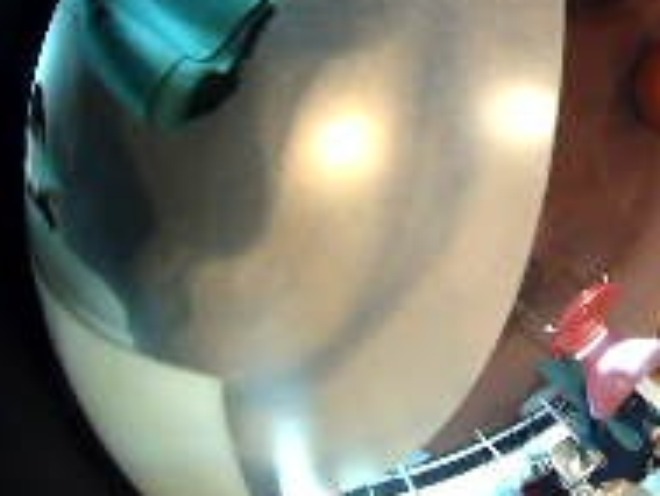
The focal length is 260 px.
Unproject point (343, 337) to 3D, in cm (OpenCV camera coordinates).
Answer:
(0.3, 3.4, 10.9)

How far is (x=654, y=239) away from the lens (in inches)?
42.06

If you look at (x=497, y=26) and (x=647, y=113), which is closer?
(x=497, y=26)

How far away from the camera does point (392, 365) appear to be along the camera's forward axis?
0.398 feet

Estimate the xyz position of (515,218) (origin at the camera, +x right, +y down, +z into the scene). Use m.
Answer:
(0.068, -0.009, 0.083)

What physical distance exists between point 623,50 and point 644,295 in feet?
9.24

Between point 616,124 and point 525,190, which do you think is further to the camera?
point 616,124

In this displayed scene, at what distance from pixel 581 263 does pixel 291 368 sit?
179.3 cm

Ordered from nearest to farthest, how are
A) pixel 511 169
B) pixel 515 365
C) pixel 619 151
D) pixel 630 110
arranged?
pixel 511 169 < pixel 630 110 < pixel 619 151 < pixel 515 365

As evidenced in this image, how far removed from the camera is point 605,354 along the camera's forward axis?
77.8 centimetres

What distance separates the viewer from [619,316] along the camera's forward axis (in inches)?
62.37

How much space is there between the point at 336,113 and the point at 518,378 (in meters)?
2.54

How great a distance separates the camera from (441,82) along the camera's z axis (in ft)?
0.20

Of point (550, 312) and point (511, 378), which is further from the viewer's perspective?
point (511, 378)

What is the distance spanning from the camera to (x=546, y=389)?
203.3 centimetres

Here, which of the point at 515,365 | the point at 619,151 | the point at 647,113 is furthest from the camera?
the point at 515,365

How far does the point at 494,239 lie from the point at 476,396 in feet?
7.58

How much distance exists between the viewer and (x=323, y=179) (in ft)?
0.25

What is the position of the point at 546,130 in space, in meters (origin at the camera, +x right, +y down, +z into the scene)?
(0.072, -0.040, 0.063)

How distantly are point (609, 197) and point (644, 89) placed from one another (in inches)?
27.27

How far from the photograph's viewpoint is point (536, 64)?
0.05 m

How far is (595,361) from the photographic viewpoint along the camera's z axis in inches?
31.50

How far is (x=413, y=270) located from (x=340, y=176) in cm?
4.2
